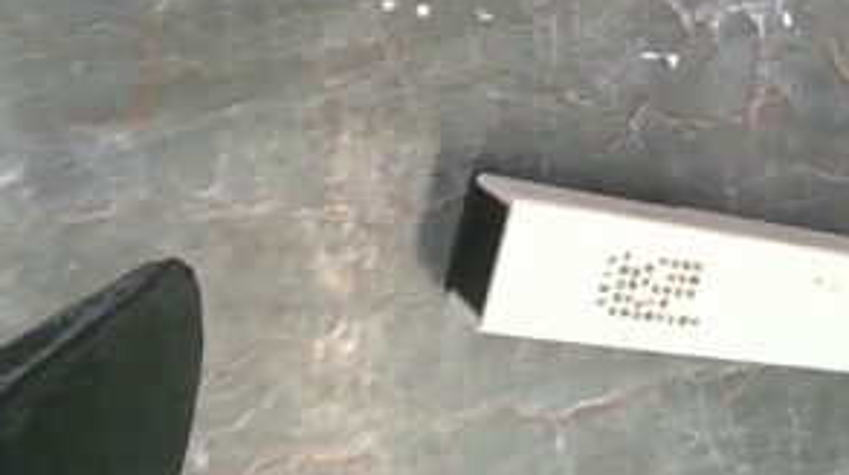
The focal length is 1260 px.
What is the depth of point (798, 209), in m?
0.31
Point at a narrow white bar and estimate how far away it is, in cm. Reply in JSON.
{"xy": [586, 267], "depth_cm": 26.0}
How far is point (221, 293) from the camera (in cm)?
25.4
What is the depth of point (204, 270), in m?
0.25
